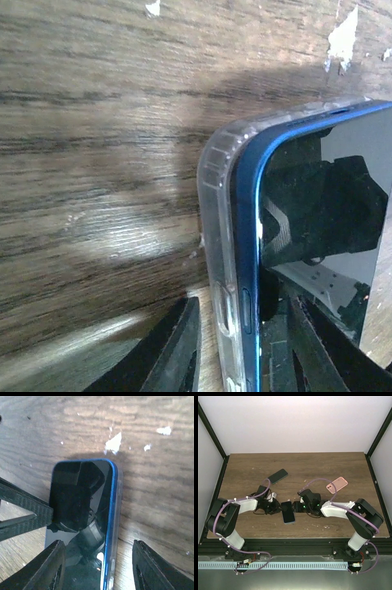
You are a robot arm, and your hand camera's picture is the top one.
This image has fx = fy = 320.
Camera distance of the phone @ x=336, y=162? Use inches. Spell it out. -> four inches
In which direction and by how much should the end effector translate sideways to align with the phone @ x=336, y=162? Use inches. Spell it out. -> one inch right
